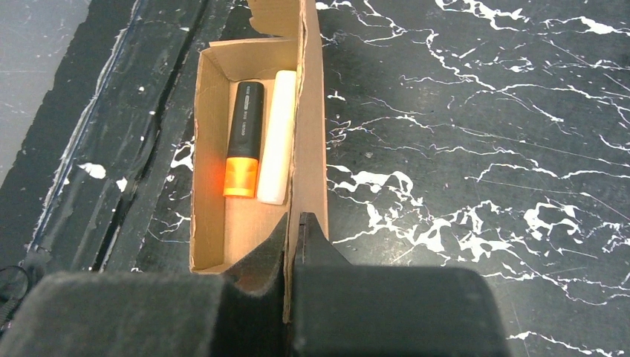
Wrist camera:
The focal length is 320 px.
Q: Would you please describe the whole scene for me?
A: A cardboard box holding two slim, rounded objects lies on a dark surface with a marble-like pattern of white veins. The dark jaws of a gripper reach in from the bottom edge of the photo, next to one wall of the box.
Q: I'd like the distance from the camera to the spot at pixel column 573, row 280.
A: By my estimate, the spot at pixel column 573, row 280 is 24.7 centimeters from the camera.
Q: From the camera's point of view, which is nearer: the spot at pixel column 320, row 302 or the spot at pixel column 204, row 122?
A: Weighing the spot at pixel column 320, row 302 against the spot at pixel column 204, row 122 for camera distance, the nearer is the spot at pixel column 320, row 302.
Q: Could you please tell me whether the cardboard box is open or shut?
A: The cardboard box is open.
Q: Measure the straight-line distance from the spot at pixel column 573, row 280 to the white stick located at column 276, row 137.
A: The straight-line distance between the spot at pixel column 573, row 280 and the white stick located at column 276, row 137 is 25.7 centimeters.
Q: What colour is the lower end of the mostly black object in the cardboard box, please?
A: Bright orange
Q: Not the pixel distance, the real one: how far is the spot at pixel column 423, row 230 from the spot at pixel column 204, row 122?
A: The direct distance between the spot at pixel column 423, row 230 and the spot at pixel column 204, row 122 works out to 19.7 centimeters.
